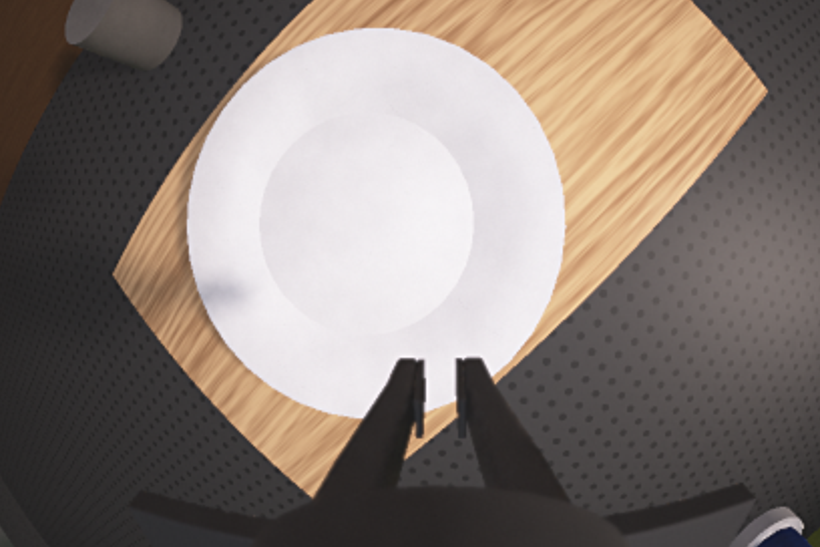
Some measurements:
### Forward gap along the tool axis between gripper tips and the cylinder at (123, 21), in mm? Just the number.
97

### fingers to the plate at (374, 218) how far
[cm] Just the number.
13.1

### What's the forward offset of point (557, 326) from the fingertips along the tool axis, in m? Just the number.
0.109

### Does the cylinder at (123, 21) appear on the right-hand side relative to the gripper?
no

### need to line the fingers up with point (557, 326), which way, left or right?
right

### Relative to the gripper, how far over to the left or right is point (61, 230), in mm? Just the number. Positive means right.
-361

